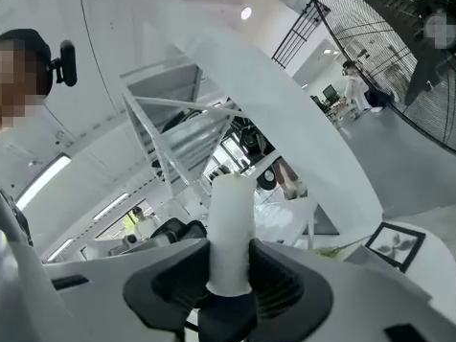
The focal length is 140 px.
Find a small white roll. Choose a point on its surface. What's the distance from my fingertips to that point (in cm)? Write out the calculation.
Where the fingertips would meet: pixel (223, 236), depth: about 10.7 cm
Small white roll: pixel (231, 208), depth: about 10.6 cm
Forward = object depth - fingertip depth = 10.6 - 10.7 = -0.1 cm
Right of the fingertips: about 0.6 cm
Down from the fingertips: about -2.3 cm
Straight-line distance = sqrt(forward^2 + right^2 + down^2) = sqrt((-0.1)^2 + 0.6^2 + (-2.3)^2) = 2.4 cm
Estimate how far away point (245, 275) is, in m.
0.096
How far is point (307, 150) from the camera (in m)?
0.621
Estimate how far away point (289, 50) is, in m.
4.071
